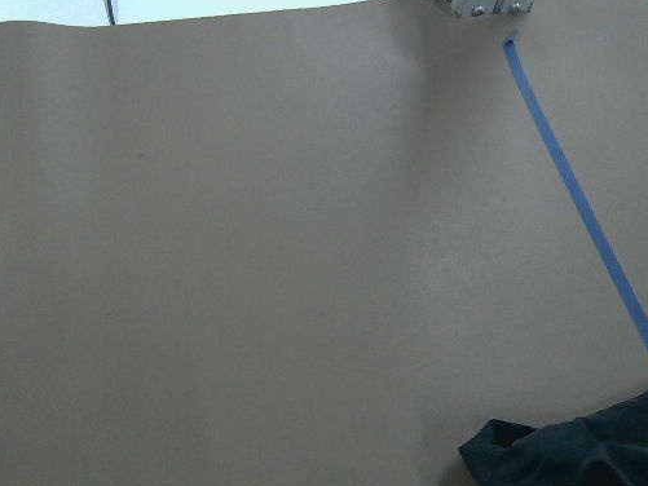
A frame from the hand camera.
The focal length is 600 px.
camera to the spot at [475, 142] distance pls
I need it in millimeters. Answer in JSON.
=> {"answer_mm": 417}
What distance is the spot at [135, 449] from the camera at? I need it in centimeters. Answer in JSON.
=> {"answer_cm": 30.7}
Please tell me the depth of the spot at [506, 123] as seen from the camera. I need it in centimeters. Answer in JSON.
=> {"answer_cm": 42.7}
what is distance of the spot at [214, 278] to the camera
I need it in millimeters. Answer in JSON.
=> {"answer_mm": 354}
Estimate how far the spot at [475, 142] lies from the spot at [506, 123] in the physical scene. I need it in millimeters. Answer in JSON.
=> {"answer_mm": 31}
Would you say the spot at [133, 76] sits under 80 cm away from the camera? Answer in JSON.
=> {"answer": true}
